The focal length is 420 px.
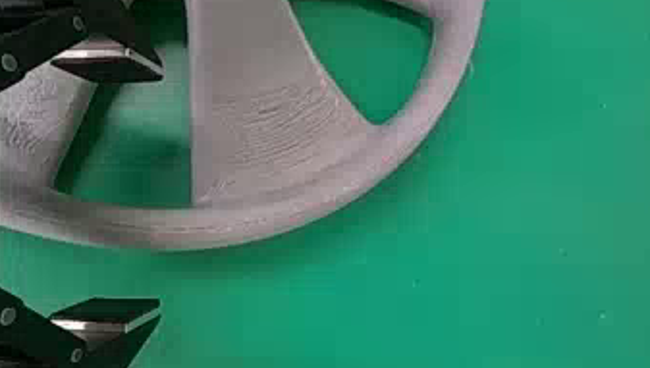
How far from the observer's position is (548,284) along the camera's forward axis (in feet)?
0.924

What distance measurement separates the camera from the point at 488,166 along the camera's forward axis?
27.4 centimetres

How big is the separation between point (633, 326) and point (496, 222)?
0.151 m

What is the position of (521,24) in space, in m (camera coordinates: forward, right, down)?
(0.293, 0.141, -0.115)

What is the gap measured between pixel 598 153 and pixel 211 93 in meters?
0.282

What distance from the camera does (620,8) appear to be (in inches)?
12.86

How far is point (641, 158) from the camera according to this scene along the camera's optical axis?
1.047 feet

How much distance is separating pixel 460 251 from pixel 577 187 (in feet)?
0.370

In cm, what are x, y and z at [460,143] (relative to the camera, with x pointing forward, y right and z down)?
(26.8, 8.8, -2.6)

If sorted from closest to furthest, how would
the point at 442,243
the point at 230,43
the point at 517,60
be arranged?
the point at 230,43 < the point at 442,243 < the point at 517,60

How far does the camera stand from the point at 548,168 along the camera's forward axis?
0.949ft

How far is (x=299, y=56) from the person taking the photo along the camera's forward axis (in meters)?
0.222

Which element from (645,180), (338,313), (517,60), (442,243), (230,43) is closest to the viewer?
(230,43)

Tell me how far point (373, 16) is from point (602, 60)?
0.197m

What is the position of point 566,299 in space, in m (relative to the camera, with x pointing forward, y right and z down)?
(0.285, 0.172, 0.082)

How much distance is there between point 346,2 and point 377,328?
19.5 cm

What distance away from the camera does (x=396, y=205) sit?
25.1 centimetres

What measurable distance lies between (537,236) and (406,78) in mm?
143

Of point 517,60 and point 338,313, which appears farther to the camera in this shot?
point 517,60

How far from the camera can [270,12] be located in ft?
0.704

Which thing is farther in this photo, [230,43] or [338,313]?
[338,313]

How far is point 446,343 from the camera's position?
0.833 feet
